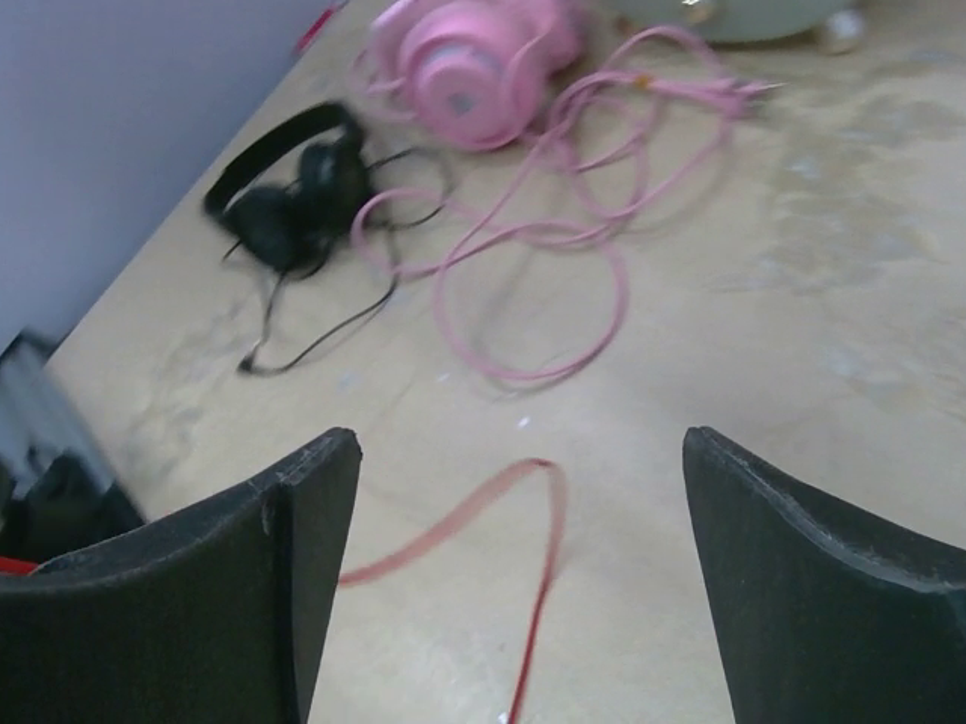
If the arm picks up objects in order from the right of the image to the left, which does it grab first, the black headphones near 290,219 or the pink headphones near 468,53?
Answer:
the pink headphones
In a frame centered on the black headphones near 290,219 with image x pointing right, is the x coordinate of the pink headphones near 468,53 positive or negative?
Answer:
positive
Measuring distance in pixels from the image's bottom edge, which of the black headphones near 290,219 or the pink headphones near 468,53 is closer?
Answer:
the black headphones
